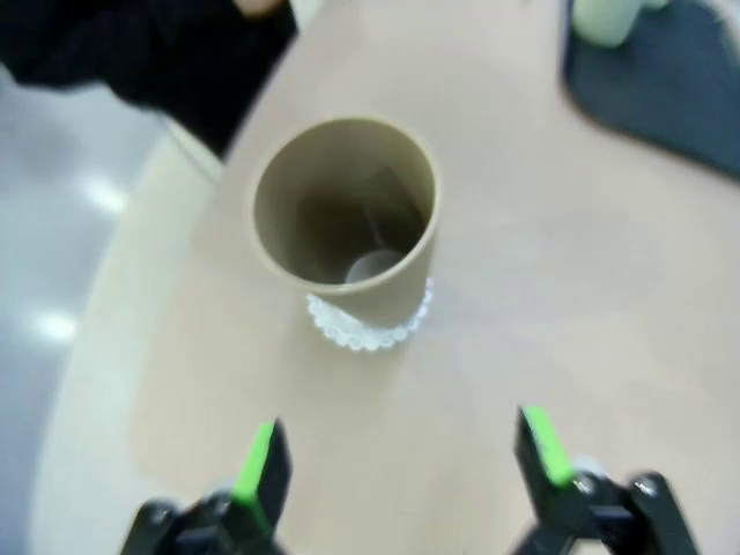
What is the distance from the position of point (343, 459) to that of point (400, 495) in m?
0.051

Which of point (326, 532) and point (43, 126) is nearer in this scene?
point (326, 532)

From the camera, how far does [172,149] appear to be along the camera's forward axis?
1522mm

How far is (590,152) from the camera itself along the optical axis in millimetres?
335

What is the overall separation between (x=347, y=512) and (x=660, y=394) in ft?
0.863

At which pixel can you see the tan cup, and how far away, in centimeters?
(348, 226), 28.3 centimeters

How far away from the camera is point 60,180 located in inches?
51.34

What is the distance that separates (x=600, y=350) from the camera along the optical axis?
291 millimetres

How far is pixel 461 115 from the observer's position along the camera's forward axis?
0.363 meters

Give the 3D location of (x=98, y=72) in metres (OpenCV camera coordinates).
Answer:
(-0.322, -0.253, 0.385)

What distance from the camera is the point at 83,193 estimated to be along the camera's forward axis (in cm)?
140.0

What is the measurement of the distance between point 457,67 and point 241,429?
0.389 metres

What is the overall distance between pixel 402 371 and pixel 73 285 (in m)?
1.655

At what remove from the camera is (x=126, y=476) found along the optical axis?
1.071 ft

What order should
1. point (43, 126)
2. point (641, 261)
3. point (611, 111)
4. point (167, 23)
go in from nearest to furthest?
point (641, 261), point (611, 111), point (167, 23), point (43, 126)

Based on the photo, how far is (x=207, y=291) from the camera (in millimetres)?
353

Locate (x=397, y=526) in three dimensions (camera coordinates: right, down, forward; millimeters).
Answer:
(21, 181, 281)
